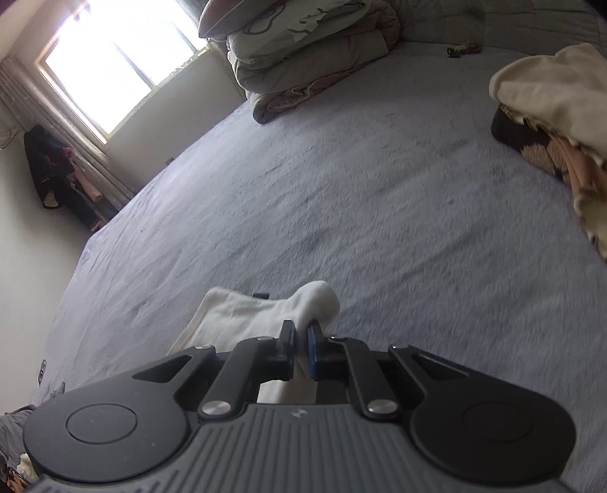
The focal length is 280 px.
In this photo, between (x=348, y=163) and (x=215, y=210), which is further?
(x=215, y=210)

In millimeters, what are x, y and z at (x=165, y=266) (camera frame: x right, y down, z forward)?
(-272, 17, 532)

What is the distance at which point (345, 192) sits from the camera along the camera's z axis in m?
0.344

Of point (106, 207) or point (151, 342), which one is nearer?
point (151, 342)

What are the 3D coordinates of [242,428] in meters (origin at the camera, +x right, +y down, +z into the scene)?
(-0.013, 0.039, 0.055)

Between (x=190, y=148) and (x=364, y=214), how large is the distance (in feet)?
4.313

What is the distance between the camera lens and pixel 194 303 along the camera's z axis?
15.02 inches

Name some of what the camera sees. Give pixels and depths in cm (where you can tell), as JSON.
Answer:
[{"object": "bright window", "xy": [110, 68]}, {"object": "grey bedspread", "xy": [379, 197], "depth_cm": 30.3}]

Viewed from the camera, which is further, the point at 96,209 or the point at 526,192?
the point at 96,209

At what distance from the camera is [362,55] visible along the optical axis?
64.9cm

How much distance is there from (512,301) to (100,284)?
1.051 m

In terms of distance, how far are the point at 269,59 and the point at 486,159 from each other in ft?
2.100

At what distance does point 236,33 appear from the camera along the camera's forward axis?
58.9 cm

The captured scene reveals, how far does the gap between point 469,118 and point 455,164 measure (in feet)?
0.332

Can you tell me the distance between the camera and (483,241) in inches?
7.75

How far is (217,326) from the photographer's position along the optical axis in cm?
30.1

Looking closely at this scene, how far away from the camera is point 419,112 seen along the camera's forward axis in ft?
1.193

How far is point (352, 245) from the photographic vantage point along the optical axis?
0.282 meters
